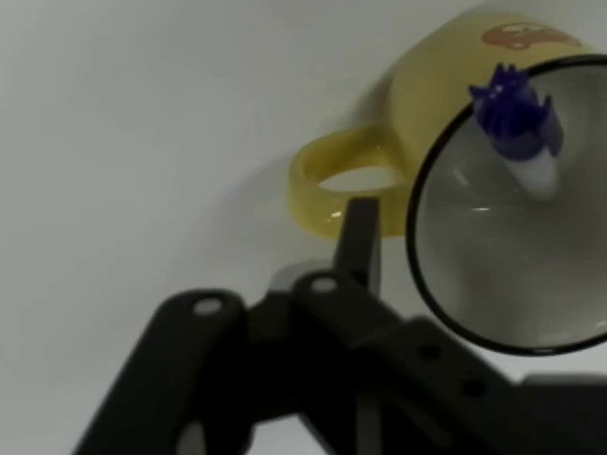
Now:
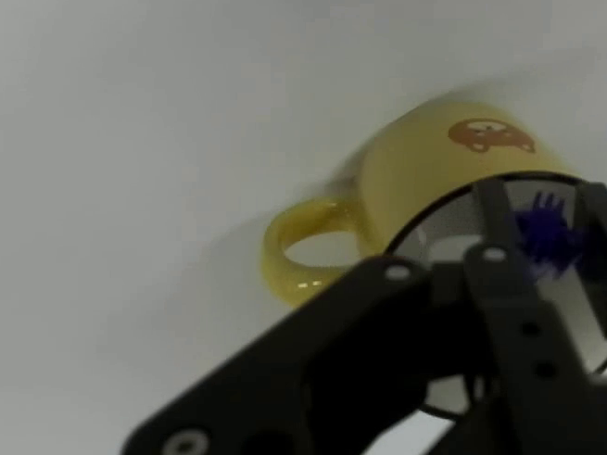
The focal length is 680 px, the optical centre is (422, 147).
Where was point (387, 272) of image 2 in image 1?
on the gripper
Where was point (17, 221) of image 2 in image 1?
[75, 232]
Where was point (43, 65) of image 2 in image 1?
[95, 71]
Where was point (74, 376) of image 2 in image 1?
hidden
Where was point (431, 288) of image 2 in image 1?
on the gripper
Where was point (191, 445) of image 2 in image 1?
on the gripper
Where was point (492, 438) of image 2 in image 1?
on the gripper
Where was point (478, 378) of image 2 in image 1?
on the gripper
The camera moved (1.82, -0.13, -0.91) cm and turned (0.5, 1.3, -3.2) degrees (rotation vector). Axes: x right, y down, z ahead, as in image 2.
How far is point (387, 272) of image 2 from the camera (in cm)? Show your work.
Same point in image 1: it moves with the camera, so can't triangulate
Depth ≈ 11.9 cm
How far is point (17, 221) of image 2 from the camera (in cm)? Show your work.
Same point in image 1: (75, 232)
Lens distortion: small
With the camera's turn undone = (75, 232) rotated by (-0.5, -1.3, 3.2) degrees = (51, 219)
Shift in x = 51 − 17 = 34 px
Pixels from centre = 51 − 422 = -371 px
Depth = (focal length × move right − pixels from centre × move ahead) / shift = (680 × 1.82 − (-371) × (-0.91)) / 34 = (1237.6 − 337.61) / 34 = 899.99 / 34 = 26.5 cm
